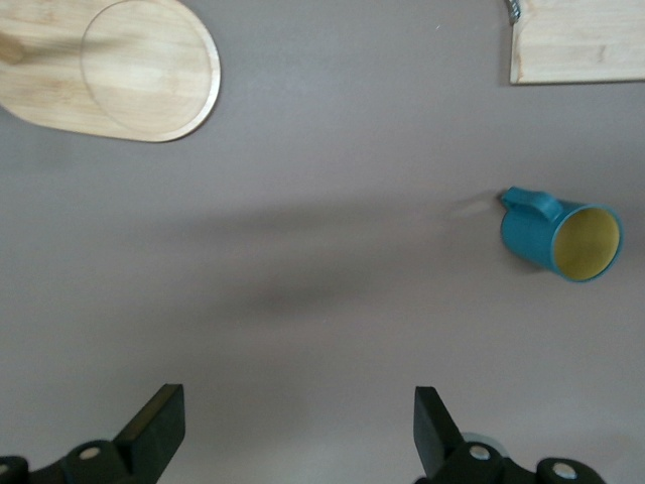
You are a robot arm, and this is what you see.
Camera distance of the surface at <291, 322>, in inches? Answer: 18.4
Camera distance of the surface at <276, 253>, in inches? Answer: 17.5
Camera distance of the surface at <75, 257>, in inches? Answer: 16.3
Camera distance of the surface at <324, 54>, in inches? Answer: 15.7
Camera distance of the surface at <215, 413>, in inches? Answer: 19.1
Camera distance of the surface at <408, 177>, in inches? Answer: 17.5
